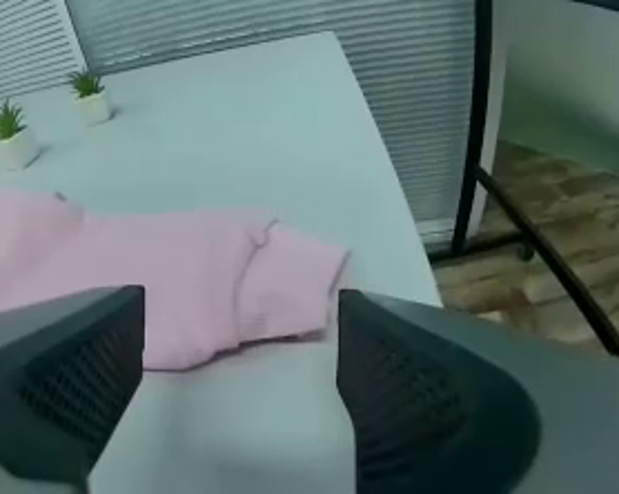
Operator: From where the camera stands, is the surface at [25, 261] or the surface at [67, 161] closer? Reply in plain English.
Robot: The surface at [25, 261], I think.
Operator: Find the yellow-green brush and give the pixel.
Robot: I'd need a view that shows the yellow-green brush, and this one doesn't.
